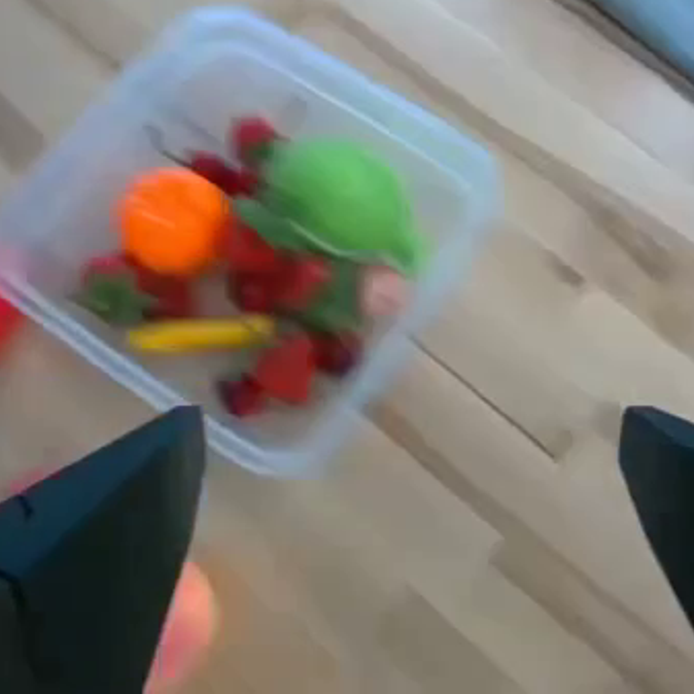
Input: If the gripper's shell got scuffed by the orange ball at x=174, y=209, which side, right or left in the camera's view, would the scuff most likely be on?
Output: Left.
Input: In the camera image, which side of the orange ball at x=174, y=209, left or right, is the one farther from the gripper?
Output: Left.
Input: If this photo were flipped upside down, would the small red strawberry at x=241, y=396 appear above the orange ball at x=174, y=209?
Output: Yes.
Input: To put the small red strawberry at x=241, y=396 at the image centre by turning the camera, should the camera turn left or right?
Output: Left.
